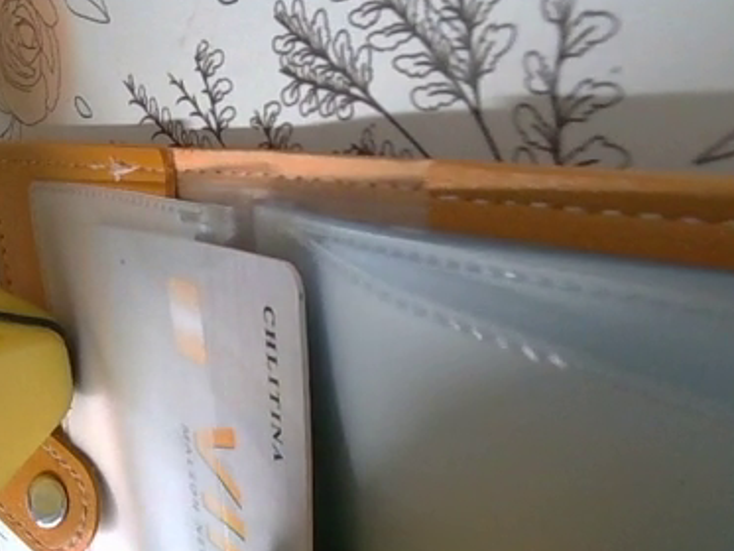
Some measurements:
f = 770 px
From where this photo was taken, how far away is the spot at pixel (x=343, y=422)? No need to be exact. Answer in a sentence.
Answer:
The camera is separated from the spot at pixel (x=343, y=422) by 8 cm.
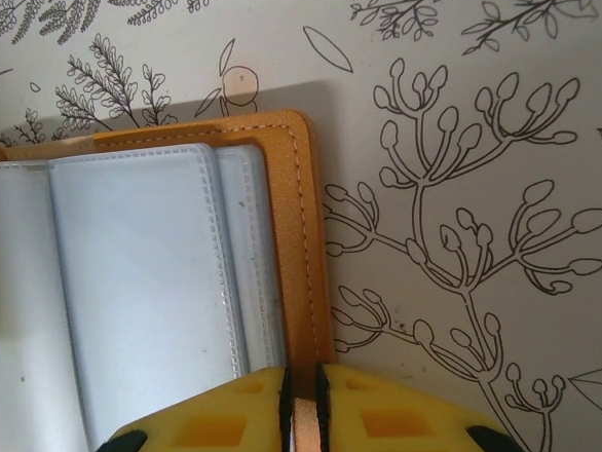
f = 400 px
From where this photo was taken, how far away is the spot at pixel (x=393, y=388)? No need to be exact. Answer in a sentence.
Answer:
The camera is separated from the spot at pixel (x=393, y=388) by 8 cm.
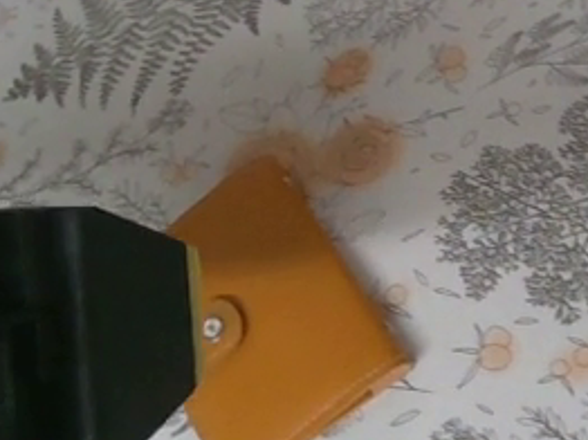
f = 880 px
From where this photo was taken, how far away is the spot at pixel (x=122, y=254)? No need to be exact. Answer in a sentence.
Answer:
The camera is separated from the spot at pixel (x=122, y=254) by 20 cm.
